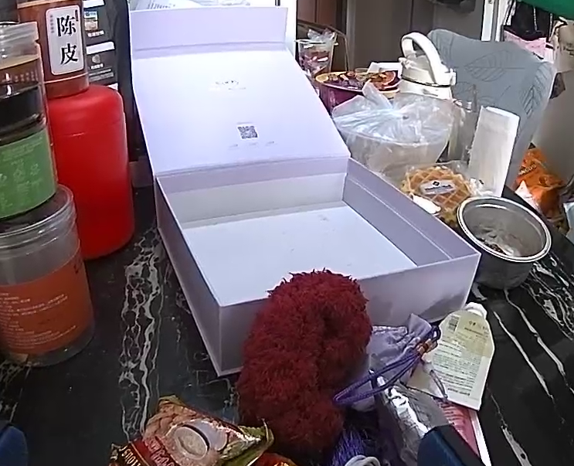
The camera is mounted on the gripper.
Between the surface at column 449, row 243 and the surface at column 60, row 361, the one that comes first in depth is the surface at column 60, row 361.
Along the camera's viewing axis, the surface at column 491, row 386 is 32 cm out.
Seen from the camera, the surface at column 75, row 423 lies at a depth of 26 cm.
